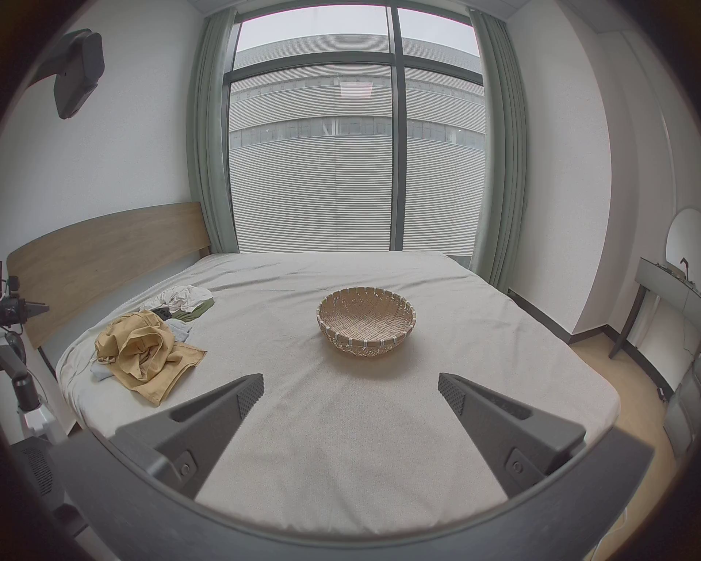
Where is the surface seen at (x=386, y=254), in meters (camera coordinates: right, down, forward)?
(0.267, -0.193, 1.361)

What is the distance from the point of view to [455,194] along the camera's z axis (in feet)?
4.324

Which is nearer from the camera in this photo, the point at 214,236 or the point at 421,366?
the point at 421,366

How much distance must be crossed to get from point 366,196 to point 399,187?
10.71 inches

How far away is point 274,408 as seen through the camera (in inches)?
12.58

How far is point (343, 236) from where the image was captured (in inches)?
60.47

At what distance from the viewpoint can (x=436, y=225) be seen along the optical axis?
1421 mm

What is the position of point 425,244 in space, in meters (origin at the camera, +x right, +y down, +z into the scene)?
(0.625, -0.302, 1.479)

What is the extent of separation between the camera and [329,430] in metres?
0.287

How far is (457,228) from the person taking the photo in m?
1.419

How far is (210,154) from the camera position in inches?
42.25

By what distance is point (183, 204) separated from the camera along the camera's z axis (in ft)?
3.561

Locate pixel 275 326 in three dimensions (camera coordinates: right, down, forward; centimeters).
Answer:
(-23.9, 14.7, 57.6)

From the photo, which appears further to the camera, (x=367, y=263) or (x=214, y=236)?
(x=214, y=236)

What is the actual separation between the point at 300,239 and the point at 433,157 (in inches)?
49.32

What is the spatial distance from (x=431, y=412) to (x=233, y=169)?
1923mm

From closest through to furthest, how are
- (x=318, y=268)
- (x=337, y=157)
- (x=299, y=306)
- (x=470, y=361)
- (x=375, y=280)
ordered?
(x=470, y=361) < (x=299, y=306) < (x=375, y=280) < (x=318, y=268) < (x=337, y=157)

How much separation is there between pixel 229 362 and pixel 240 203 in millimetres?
1440

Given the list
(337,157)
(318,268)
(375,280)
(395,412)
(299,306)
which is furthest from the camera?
(337,157)

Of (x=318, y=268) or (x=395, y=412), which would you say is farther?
(x=318, y=268)

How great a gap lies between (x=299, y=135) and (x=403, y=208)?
1004mm

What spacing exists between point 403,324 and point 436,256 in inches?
38.83

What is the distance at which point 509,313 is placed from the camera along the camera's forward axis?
0.608 m
